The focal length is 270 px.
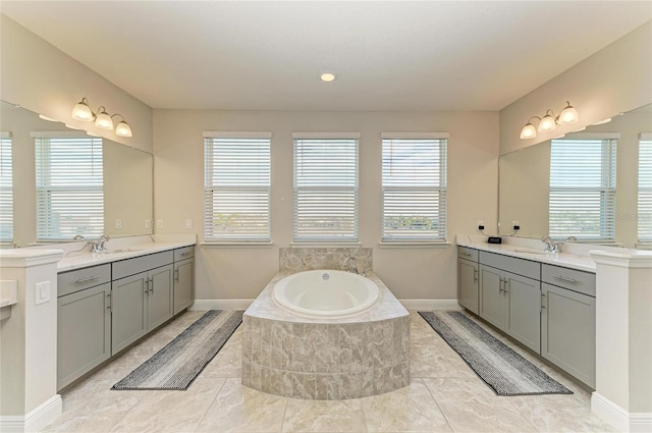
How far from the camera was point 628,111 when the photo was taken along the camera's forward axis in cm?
216

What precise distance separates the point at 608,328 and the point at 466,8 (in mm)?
2293

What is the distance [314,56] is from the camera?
2.43 metres

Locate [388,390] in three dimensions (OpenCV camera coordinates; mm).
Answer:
(447, 1243, 1938)

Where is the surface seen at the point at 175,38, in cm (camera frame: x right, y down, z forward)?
(-121, -144, 219)

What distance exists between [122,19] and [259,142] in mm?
1820

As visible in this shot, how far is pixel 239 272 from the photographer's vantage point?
3662mm

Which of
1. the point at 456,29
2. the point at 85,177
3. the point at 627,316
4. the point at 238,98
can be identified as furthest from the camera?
the point at 238,98

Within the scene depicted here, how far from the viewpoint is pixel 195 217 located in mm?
3662

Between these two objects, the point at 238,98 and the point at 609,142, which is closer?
the point at 609,142

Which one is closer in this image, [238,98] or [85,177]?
[85,177]

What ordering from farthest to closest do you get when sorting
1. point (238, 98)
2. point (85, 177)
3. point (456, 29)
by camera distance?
point (238, 98) → point (85, 177) → point (456, 29)

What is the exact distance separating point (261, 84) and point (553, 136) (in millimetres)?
3157

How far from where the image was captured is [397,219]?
3699 mm

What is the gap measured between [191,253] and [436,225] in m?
3.30

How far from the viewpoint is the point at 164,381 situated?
209 cm

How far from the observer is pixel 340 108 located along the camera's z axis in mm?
3549

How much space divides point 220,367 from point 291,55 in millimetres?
2760

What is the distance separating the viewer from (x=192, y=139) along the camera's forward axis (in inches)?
144

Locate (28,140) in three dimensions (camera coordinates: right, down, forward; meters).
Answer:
(-2.36, -0.61, 2.15)

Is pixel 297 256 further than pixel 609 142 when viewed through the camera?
Yes

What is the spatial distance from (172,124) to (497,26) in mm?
3722

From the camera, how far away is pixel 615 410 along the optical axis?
1.66 metres
